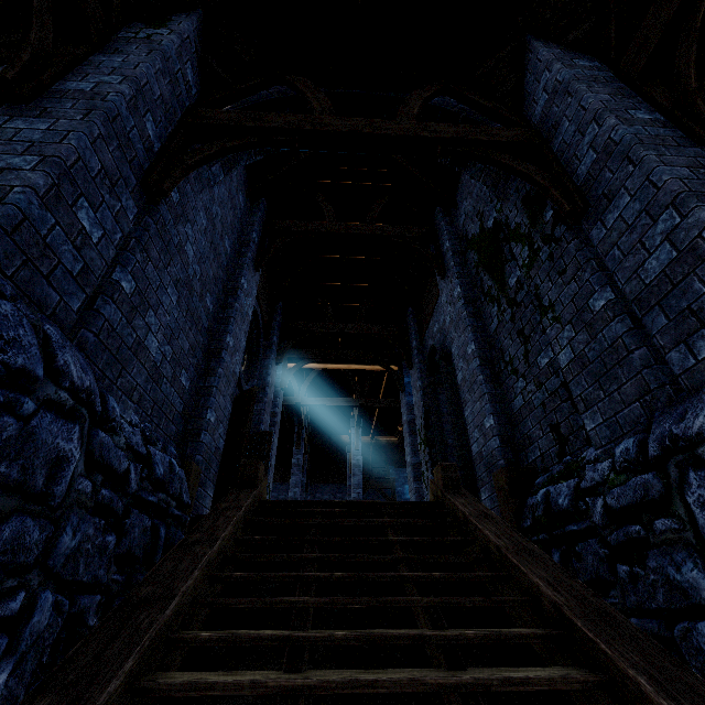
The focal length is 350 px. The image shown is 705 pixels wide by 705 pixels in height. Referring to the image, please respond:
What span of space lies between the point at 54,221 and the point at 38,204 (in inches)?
5.8

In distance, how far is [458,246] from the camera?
820cm

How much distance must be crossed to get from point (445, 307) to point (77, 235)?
6996 mm

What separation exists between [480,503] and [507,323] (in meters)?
2.88

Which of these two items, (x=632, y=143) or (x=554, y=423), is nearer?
(x=632, y=143)

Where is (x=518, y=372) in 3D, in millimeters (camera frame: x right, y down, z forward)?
(2546, 313, 5414)

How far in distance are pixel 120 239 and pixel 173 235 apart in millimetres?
1047

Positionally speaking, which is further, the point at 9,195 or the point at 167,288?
the point at 167,288

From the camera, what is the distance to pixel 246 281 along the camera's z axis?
24.1 feet

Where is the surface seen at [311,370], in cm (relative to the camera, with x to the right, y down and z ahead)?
(-210, 92, 1789)

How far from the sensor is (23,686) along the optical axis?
177 cm

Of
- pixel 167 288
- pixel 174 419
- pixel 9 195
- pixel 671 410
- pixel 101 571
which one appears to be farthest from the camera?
pixel 174 419

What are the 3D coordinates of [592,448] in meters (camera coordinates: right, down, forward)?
(2.45, 0.99, 3.61)

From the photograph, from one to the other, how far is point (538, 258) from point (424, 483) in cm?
696

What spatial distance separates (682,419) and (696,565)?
0.91 metres

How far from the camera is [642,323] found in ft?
9.68

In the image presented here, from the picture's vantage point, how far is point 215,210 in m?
6.23

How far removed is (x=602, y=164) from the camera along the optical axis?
3.42 m

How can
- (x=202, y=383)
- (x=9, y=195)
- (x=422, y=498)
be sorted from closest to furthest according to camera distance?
(x=9, y=195), (x=202, y=383), (x=422, y=498)

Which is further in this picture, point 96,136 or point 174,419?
point 174,419

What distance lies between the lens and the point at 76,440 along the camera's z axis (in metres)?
2.12

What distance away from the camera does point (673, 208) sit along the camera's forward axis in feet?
8.76

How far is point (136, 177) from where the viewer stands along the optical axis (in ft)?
10.8
